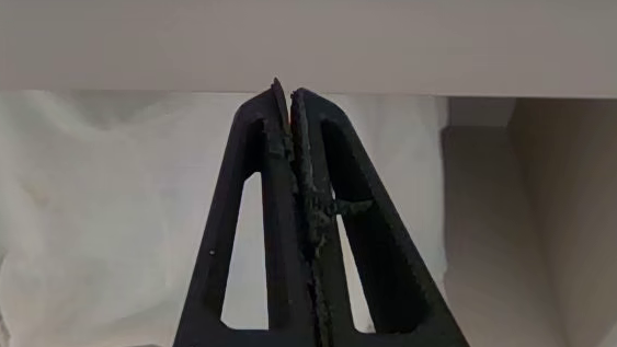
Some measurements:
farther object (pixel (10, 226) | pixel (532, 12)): pixel (10, 226)
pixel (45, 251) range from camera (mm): 688
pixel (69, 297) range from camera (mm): 711
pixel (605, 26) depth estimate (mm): 399
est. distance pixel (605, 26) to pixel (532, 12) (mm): 43
